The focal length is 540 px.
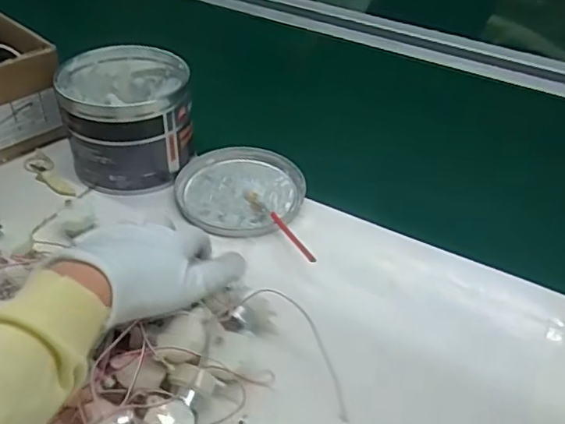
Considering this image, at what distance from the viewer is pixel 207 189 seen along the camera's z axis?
1.817 feet

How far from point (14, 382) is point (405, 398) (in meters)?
0.256

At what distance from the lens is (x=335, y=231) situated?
51.2 cm

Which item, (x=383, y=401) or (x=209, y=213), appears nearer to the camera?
(x=383, y=401)

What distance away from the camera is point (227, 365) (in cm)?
38.1

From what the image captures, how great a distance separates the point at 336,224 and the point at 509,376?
0.199 metres

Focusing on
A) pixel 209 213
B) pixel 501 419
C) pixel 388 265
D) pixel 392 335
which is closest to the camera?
pixel 501 419

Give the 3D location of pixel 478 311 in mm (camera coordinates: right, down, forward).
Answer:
(164, 83, 453)

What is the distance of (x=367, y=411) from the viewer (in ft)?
1.241

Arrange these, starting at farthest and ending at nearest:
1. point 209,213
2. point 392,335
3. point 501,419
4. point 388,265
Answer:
point 209,213, point 388,265, point 392,335, point 501,419

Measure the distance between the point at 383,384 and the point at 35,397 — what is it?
0.233m

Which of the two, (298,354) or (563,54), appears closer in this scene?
(298,354)

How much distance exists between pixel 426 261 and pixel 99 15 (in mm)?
930

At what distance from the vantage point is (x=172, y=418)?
343 millimetres

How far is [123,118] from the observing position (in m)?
0.515

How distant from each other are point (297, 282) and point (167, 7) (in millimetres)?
861

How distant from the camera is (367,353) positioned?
0.411 m

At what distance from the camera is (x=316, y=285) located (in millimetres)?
452

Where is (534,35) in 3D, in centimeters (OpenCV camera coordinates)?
(54.8, -38.5, 118.3)

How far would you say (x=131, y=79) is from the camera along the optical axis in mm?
601

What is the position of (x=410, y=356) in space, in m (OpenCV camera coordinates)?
(0.097, 0.110, 0.413)

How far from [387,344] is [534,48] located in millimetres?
1011
